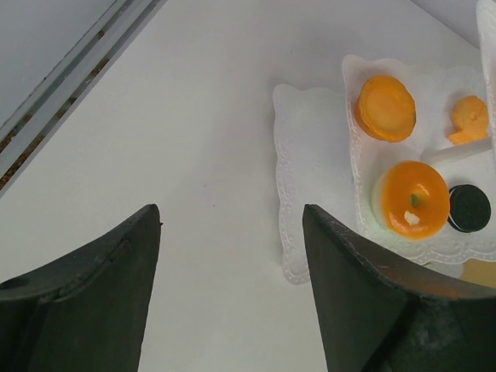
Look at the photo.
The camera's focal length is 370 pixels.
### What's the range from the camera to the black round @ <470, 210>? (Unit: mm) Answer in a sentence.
The depth is 345 mm.

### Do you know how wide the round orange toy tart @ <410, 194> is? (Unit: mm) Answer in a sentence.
I'd say 66 mm.

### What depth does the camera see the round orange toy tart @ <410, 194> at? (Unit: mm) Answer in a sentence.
It's 308 mm away.

